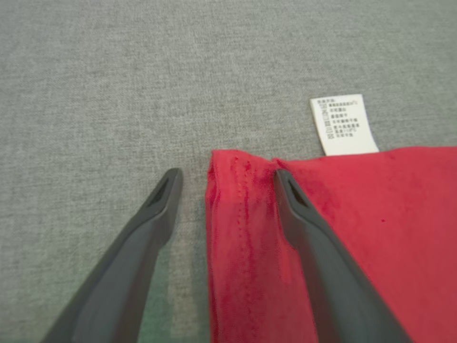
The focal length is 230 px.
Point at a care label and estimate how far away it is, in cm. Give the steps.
Position in the image: (344, 126)
Edges: (334, 95), (352, 153)
Span in the image = sqrt((352 - 334)**2 + (153 - 95)**2) = 61 px
Actual span ~ 3.0 cm
Distance from the camera = focal length * actual span / span in the image = 230 * 3.0 / 61 = 11.3 cm
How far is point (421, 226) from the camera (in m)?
0.095
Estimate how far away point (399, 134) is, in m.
0.110
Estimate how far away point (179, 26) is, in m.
0.124
